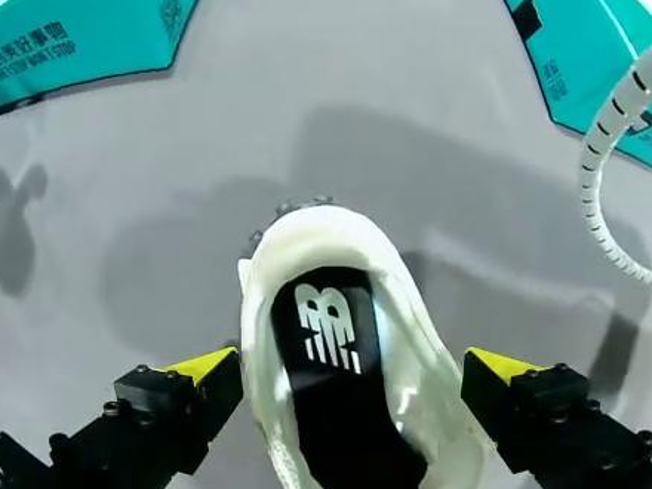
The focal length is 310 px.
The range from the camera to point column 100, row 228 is 0.202 m.
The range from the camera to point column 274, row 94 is 0.233 m.
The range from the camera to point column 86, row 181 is 0.205 m.
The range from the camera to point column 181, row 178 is 0.216 m.
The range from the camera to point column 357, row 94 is 0.241 m.
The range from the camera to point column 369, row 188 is 0.231 m.
